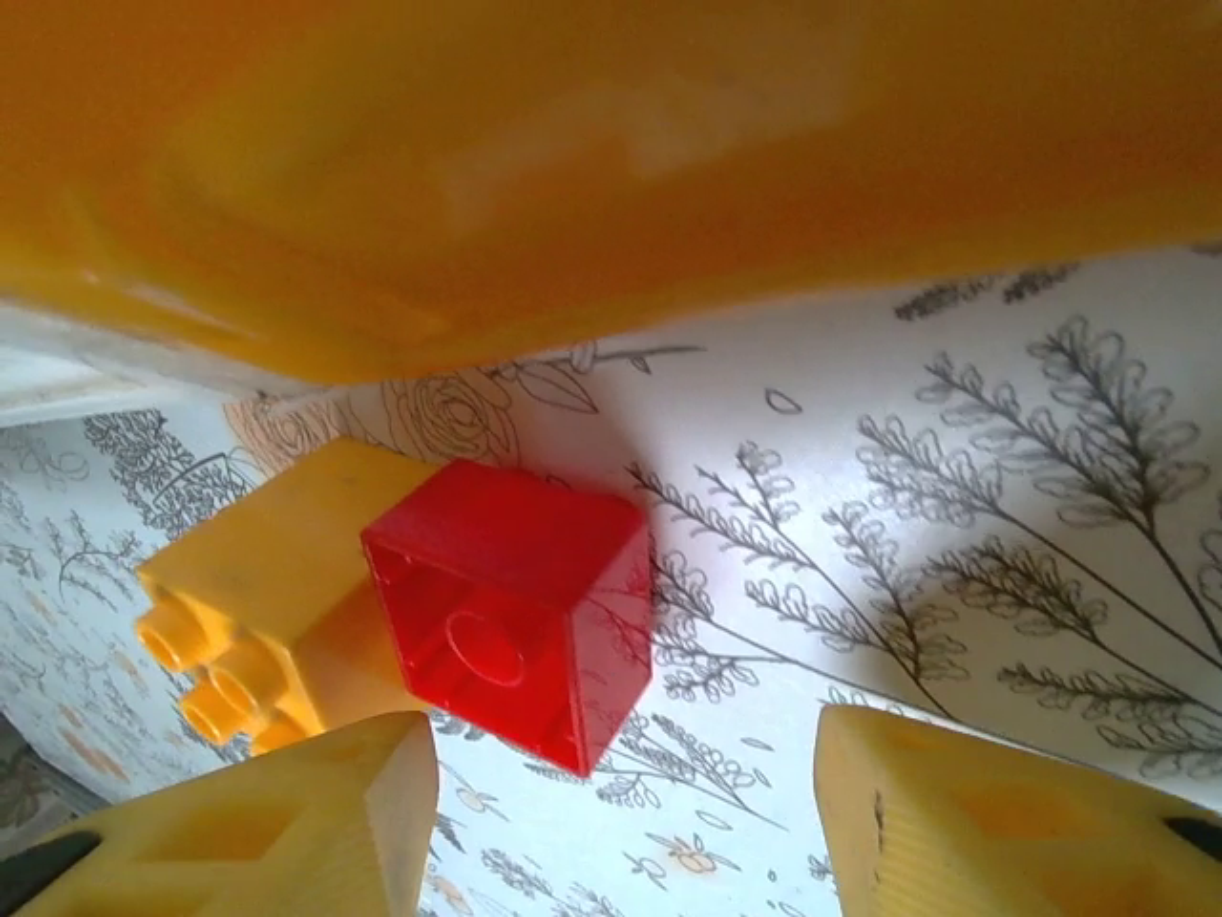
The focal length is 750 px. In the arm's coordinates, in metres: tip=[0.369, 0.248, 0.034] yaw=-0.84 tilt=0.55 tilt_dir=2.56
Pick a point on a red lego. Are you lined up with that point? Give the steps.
Red lego: at (508, 614)
Where the gripper would land: (699, 632)
Error right in the image: about -0.016 m
Error up in the image: about 0.015 m
Image right, in the arm's axes = (cos(yaw), sin(yaw)) = (cos(-0.84), sin(-0.84)) = (0.667, -0.745)
Image up, in the arm's axes = (-sin(yaw), cos(yaw)) = (0.745, 0.667)
Move = error right * image right + error up * image up = -0.016 * (0.667, -0.745) + 0.015 * (0.745, 0.667) = (0.001, 0.022) m
Goal = tip + move = (0.369, 0.248) + (0.001, 0.022) = (0.370, 0.270) m
Distance to move = sqrt(0.001^2 + 0.022^2) = 0.022 m
Lined up (within 0.02 m)? 0.022 >= 0.02, so no
